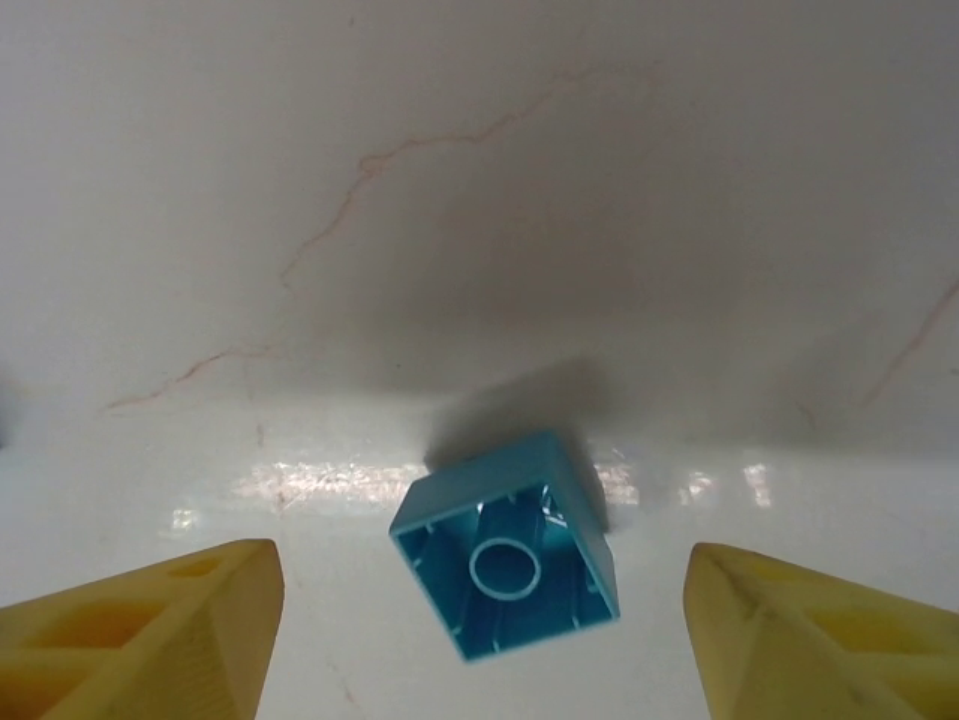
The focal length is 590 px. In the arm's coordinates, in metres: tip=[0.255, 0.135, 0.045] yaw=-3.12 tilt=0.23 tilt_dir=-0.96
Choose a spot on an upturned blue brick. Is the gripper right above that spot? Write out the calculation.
Upturned blue brick: at (508, 564)
Going straight down, the gripper lands at: (493, 530)
Gap right in the picture ~ 0.003 m
Gap up in the picture ~ -0.009 m
Picture right, in the arm's axes = (cos(yaw), sin(yaw)) = (cos(-3.12), sin(-3.12)) = (-1.000, -0.022)
Picture up, in the arm's axes = (-sin(yaw), cos(yaw)) = (0.022, -1.000)
Move = gap right * picture right + gap up * picture up = 0.003 * (-1.000, -0.022) + (-0.009) * (0.022, -1.000) = (-0.003, 0.009) m
Goal = tip + move = (0.255, 0.135) + (-0.003, 0.009) = (0.252, 0.144) m
Length of the move = sqrt((-0.003)**2 + 0.009**2) = 0.009 m
Lined up (within 0.02 m)? 0.009 < 0.02, so yes
